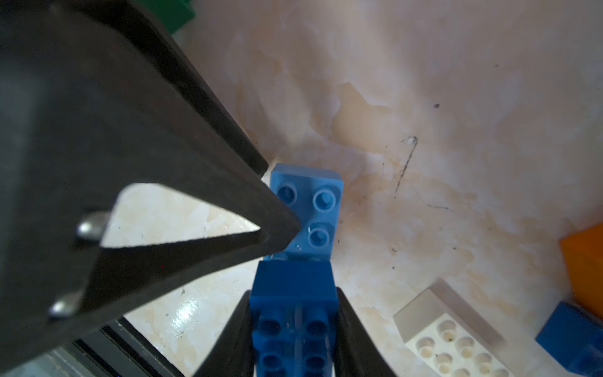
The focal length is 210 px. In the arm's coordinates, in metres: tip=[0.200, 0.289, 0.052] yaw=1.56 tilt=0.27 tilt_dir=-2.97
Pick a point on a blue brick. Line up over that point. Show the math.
Blue brick: at (294, 304)
Going straight down, the gripper lands at: (296, 303)
Error right in the picture ~ 0.000 m
Error up in the picture ~ 0.015 m
Picture right, in the arm's axes = (cos(yaw), sin(yaw)) = (cos(1.56), sin(1.56)) = (0.011, 1.000)
Picture up, in the arm's axes = (-sin(yaw), cos(yaw)) = (-1.000, 0.011)
Move = error right * picture right + error up * picture up = 0.000 * (0.011, 1.000) + 0.015 * (-1.000, 0.011) = (-0.015, 0.000) m
New position = tip + move = (0.200, 0.289) + (-0.015, 0.000) = (0.185, 0.289) m
Distance to move = sqrt((-0.015)**2 + 0.000**2) = 0.015 m
Lined up before moving (within 0.02 m)? 0.015 < 0.02, so yes
